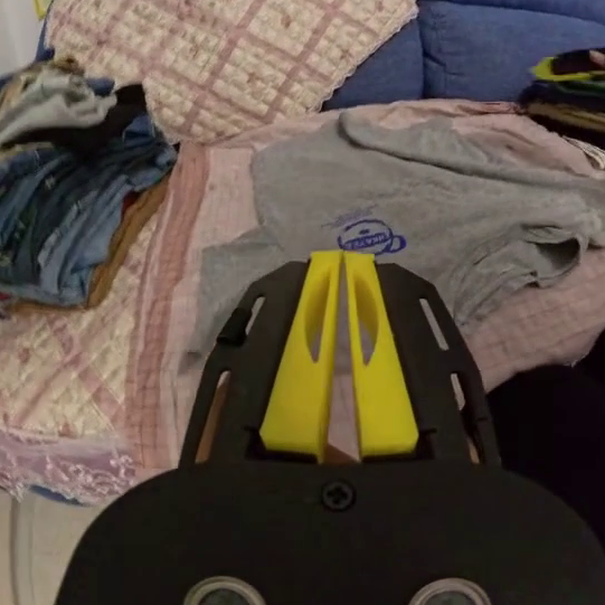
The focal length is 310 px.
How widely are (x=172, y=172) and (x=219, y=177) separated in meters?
0.379

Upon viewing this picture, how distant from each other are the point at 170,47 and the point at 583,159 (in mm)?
2897

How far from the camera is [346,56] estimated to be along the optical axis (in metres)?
1.697

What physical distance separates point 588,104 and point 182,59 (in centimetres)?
293.6

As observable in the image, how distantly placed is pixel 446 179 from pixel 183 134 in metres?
1.759

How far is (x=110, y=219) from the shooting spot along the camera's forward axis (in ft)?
4.726

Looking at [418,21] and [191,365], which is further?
[418,21]

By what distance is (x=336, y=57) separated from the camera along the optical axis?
170.1 cm

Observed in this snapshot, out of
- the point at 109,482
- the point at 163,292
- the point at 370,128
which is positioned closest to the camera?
the point at 109,482

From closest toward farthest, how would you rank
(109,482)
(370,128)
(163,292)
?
(109,482)
(163,292)
(370,128)

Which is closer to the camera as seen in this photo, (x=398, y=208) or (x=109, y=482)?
(x=109, y=482)

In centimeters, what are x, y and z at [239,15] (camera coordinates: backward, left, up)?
(-149.2, 48.8, 184.7)

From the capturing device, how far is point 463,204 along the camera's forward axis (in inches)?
47.93

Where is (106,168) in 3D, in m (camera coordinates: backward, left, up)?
(-1.391, 1.058, 0.657)

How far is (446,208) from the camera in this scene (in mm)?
1220

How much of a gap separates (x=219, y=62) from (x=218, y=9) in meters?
0.394

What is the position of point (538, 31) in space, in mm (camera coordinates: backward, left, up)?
(-1478, -1953, 2234)

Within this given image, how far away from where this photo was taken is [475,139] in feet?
5.213

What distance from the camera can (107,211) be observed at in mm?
1437

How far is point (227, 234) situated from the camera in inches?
54.76

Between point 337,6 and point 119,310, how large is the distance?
7.390ft

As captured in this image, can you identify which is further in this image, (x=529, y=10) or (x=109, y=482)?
(x=529, y=10)

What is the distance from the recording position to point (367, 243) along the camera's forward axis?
1186mm
